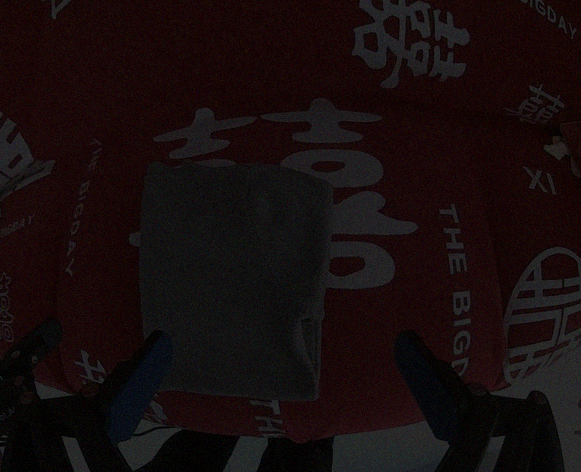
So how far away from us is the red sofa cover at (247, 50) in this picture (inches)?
11 in
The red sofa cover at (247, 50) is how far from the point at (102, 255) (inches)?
14 in
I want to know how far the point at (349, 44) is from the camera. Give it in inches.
11 in
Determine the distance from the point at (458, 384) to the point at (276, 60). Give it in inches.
15 in
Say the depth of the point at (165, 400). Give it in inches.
11 in
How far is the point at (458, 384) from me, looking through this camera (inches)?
3 in
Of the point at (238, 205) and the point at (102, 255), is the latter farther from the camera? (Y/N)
Y
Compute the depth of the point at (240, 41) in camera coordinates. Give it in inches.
10 in
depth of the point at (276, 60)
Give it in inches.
12 in
